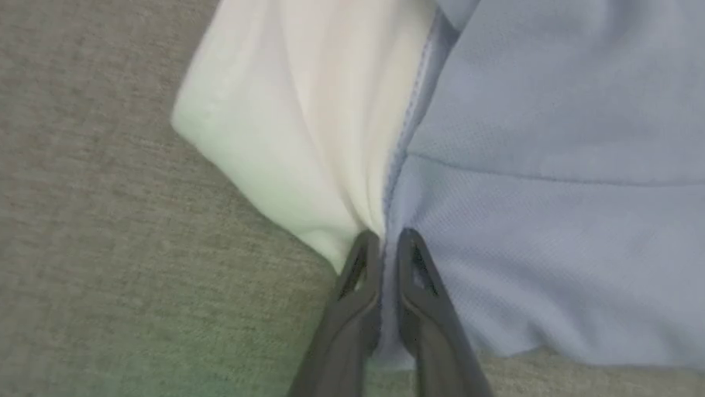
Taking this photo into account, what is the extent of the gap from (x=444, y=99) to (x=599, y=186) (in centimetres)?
5.3

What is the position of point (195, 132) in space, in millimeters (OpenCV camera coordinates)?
(-41, -17, 101)

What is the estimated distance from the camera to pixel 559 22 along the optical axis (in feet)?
0.358

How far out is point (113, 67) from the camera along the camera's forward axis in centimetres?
10.4

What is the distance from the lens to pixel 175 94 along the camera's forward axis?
103mm

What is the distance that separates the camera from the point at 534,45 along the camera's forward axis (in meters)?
0.111

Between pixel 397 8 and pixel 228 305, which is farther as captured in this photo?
pixel 397 8

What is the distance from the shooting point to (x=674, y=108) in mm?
109

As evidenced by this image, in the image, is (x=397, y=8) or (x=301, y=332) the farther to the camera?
(x=397, y=8)

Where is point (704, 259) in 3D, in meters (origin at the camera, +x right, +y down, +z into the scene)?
(0.105, 0.018, 0.103)

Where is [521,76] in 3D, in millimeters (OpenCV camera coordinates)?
(49, -36, 109)

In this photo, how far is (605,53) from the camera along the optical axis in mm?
109

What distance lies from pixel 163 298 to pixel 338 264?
1.69 inches

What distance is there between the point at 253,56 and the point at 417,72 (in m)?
0.047

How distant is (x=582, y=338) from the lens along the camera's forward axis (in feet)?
0.319

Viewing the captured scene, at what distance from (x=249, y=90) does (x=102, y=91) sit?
0.038 m

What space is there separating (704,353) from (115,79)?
7.10 inches

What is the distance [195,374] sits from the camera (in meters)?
0.089

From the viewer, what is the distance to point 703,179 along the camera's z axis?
0.108m

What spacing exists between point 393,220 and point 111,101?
0.263 feet
